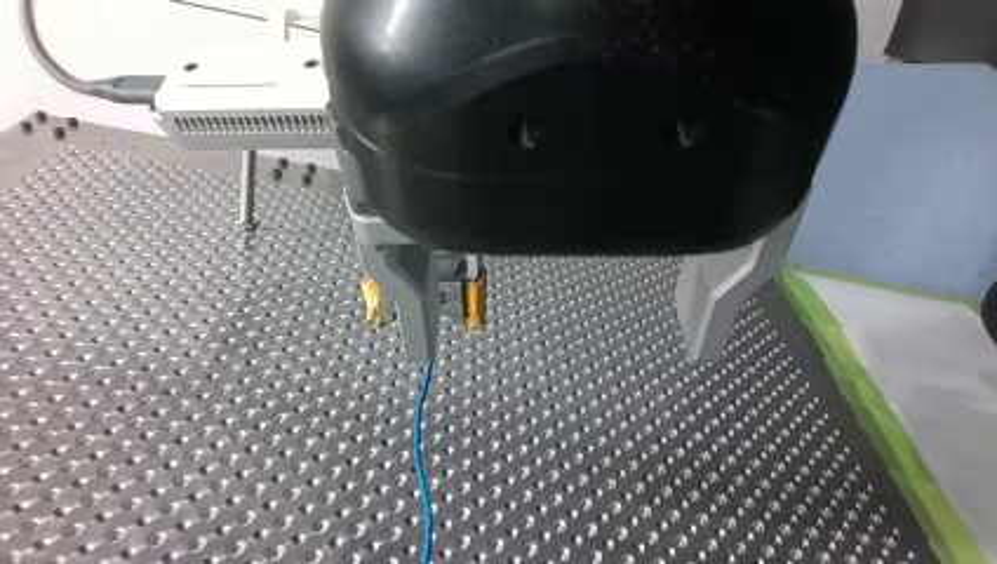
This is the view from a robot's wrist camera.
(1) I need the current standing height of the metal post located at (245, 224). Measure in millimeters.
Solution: 68 mm
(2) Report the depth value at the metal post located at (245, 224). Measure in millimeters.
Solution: 644 mm
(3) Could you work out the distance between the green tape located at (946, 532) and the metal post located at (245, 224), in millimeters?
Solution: 618 mm
